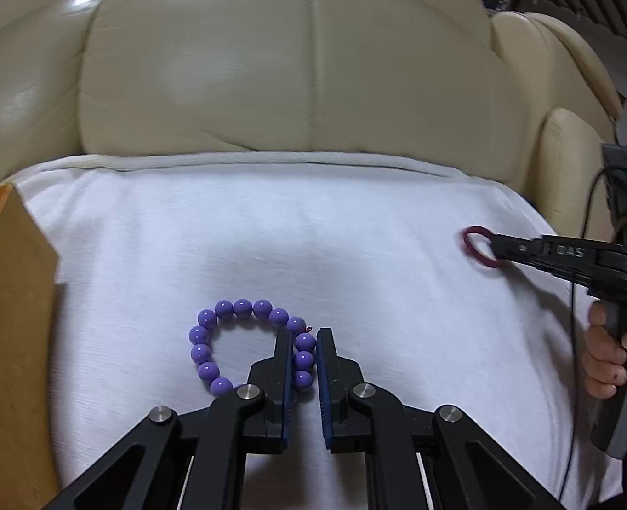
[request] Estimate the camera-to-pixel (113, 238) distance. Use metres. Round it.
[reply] 0.15 metres
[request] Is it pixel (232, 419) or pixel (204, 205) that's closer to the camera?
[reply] pixel (232, 419)
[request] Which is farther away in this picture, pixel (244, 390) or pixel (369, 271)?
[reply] pixel (369, 271)
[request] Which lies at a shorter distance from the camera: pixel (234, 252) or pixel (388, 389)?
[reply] pixel (388, 389)
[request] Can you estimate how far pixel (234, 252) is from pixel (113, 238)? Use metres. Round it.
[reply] 0.08 metres
